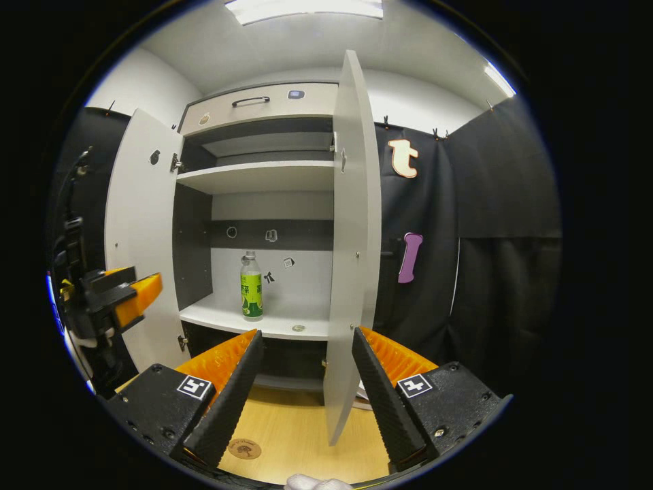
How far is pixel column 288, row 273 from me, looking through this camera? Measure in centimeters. About 64.5 cm
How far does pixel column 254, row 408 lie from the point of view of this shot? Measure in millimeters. About 371 mm
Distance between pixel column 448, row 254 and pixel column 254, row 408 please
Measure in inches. About 45.9 in
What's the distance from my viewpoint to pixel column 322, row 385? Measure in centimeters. About 40.1 cm
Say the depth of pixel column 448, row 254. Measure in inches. About 38.3 in
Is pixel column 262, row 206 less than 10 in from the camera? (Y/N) N
